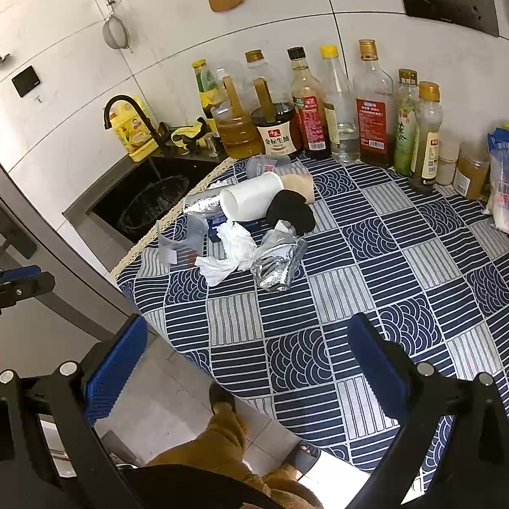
[request] Pick the farther one: the white paper cup @ (245, 201) or the navy-and-white patterned cloth @ (290, 367).
[reply] The white paper cup is the more distant one.
[request] Let's figure out how wide the white paper cup @ (245, 201) is. [centimetres]
[reply] 6.3 cm or so.
[request] Before I go further, how long is the white paper cup @ (245, 201) (centimetres)?
[reply] I make the white paper cup @ (245, 201) about 10.4 cm.
[request] Kindly provide the distance between the navy-and-white patterned cloth @ (290, 367) and the white paper cup @ (245, 201). [centimetres]
[reply] About 23.9 cm, straight-line.
